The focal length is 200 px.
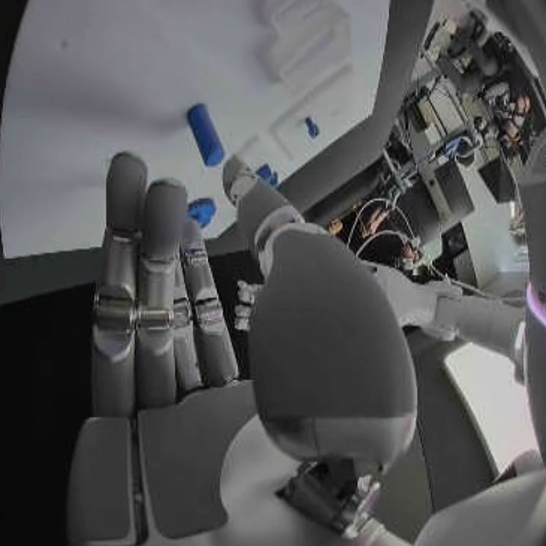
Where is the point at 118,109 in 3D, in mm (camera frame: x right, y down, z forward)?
(-93, -83, 85)

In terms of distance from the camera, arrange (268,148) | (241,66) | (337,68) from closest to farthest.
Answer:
(241,66), (337,68), (268,148)

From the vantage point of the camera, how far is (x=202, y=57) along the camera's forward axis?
0.315 feet

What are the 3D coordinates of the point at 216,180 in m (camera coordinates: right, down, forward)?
(-0.072, -0.097, 0.243)

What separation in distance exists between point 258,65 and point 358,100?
188 mm

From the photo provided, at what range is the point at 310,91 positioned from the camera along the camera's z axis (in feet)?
0.597

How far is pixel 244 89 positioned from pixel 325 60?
3.35 inches

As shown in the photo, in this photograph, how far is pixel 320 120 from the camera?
24.1cm

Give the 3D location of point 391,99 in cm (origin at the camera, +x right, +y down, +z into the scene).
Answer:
(22.6, -24.6, 28.6)

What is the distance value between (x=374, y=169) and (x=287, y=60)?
1.433 meters

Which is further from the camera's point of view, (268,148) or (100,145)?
(268,148)

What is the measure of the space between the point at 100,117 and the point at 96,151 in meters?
0.026

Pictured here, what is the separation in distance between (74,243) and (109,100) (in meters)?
0.169

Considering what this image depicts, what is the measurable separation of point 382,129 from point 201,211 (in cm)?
43.4

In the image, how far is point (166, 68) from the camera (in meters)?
0.086

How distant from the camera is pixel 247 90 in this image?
0.474ft

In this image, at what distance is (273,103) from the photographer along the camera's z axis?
17.6 cm

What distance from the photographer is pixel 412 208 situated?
1148 mm

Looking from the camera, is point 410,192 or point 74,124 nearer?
point 74,124

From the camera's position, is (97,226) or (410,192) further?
(410,192)

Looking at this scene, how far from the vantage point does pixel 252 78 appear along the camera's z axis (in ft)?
0.444

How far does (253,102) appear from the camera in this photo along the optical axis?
160 mm

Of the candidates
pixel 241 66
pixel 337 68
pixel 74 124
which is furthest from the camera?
pixel 337 68
